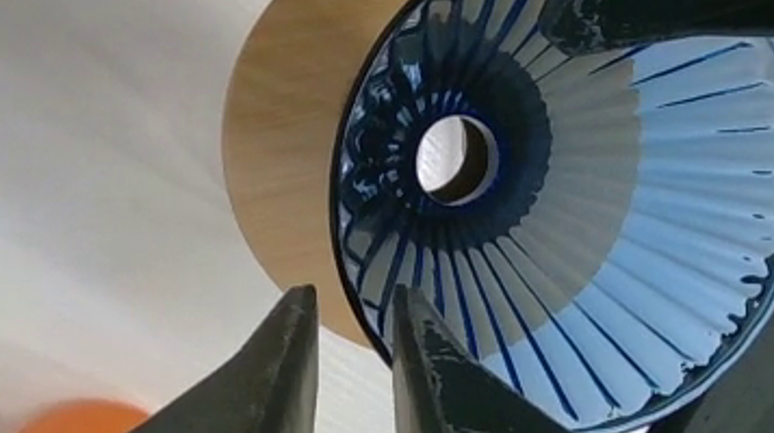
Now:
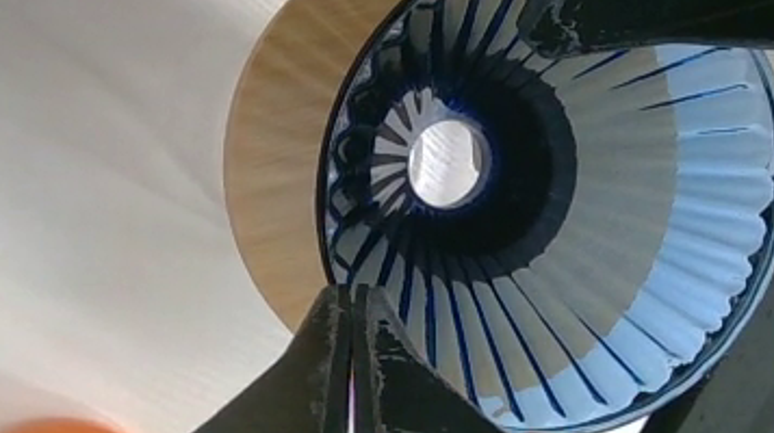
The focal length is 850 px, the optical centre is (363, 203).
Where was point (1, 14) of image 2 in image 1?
[50, 23]
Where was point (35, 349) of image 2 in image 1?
[75, 334]
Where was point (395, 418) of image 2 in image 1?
on the gripper
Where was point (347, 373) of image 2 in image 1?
on the gripper
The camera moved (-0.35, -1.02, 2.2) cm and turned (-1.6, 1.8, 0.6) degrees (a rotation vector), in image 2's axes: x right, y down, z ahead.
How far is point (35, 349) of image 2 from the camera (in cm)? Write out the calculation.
In image 1: (75, 334)
Lens distortion: small
With the camera's turn undone = (75, 334) rotated by (1.6, -1.8, -0.6) degrees = (47, 314)
Shift in y = 314 - 349 = -35 px
Pixels from centre = 314 - 203 = 111 px
Depth = (focal length × move down - pixels from centre × move ahead) / shift = (850 × (-1.02) - 111 × 2.2) / (-35) = (-867 - 244.2) / (-35) = -1111.2 / (-35) = 31.7 cm
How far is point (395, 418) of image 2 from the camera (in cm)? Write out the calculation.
In image 1: it moves with the camera, so can't triangulate
Depth ≈ 8.7 cm
